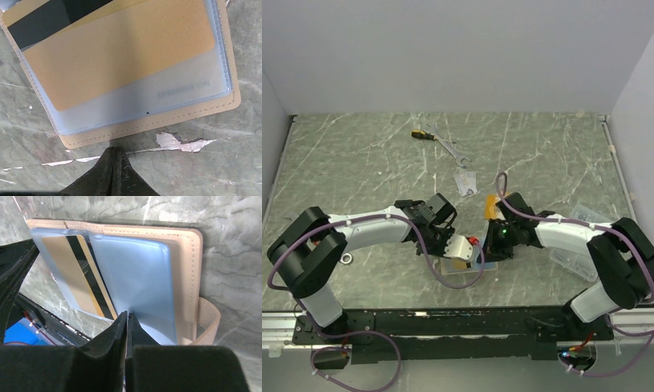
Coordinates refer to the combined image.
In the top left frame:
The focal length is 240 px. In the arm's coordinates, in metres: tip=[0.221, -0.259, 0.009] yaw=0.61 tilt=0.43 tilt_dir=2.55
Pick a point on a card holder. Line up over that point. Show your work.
Card holder: pixel (153, 122)
Spot straight below the gripper: (117, 150)
Offset right in the picture ≈ 0.021 m
Offset up in the picture ≈ 0.025 m
Picture right, in the arm's axes = (cos(yaw), sin(yaw)) = (cos(0.61), sin(0.61)) = (0.820, 0.573)
Picture up, in the arm's axes = (-sin(yaw), cos(yaw)) = (-0.573, 0.820)
Move = offset right × picture right + offset up × picture up = 0.021 × (0.820, 0.573) + 0.025 × (-0.573, 0.820) = (0.003, 0.033) m
Goal = tip + move = (0.221, -0.259) + (0.003, 0.033) = (0.224, -0.226) m
Distance to move = √(0.003² + 0.033²) = 0.033 m
Already lined up (within 0.02 m)? 0.033 ≥ 0.02, so no
